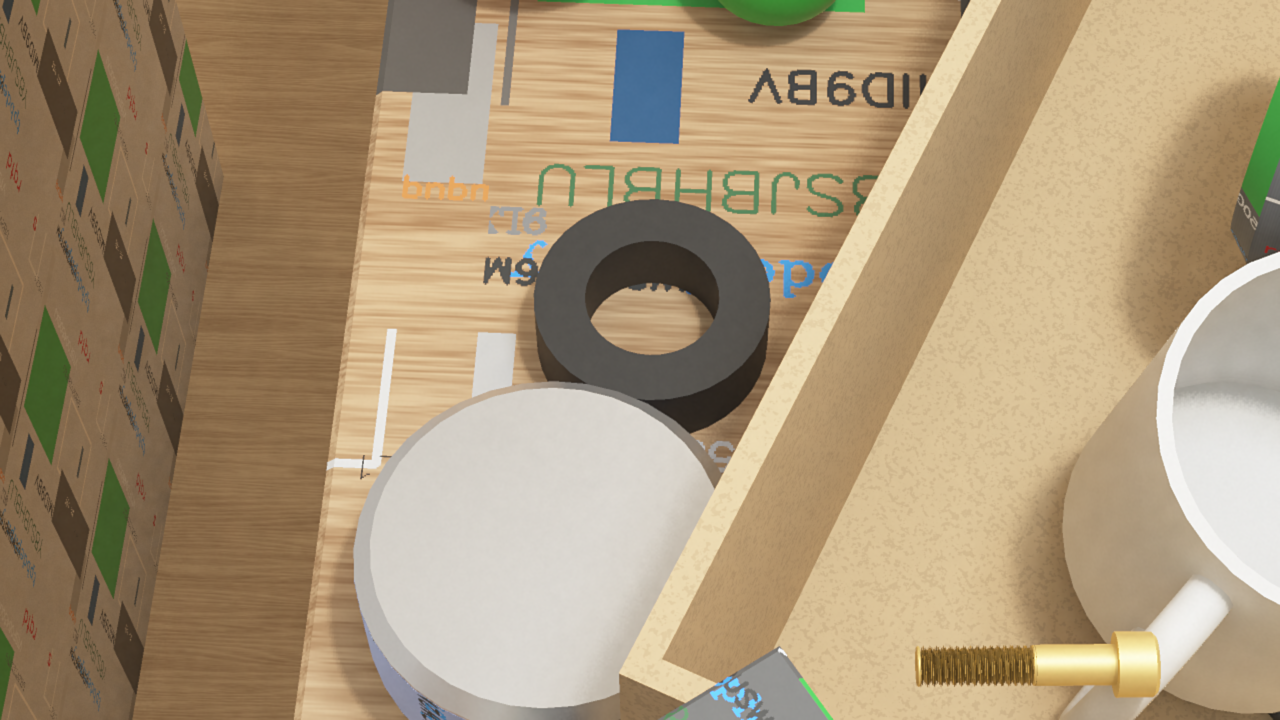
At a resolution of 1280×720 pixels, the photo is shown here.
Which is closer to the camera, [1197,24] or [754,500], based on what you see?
[754,500]

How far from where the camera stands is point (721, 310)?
0.565 m

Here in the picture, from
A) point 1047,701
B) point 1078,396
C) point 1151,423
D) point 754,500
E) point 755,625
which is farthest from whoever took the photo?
point 1078,396

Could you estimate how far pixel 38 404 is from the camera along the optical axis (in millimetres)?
1230

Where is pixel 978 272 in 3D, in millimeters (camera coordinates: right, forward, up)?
(84, 589, 22)

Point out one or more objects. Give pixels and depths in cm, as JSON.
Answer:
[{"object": "can", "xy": [524, 550], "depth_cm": 51.5}]

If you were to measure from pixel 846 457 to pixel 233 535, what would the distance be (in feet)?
3.430

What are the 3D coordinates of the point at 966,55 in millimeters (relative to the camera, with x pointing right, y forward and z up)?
(65, 476, 61)

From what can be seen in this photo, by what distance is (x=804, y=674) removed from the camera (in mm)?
534

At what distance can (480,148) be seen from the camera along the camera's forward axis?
612mm

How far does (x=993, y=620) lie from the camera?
54.1cm

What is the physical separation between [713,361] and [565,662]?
0.297 ft

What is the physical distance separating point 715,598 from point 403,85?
23.1cm

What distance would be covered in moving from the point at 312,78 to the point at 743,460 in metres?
1.324

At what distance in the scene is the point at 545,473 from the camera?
52.5 centimetres

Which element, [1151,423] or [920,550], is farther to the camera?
[920,550]

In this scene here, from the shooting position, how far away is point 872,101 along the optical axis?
2.032 feet

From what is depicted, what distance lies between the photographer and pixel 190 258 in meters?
1.572
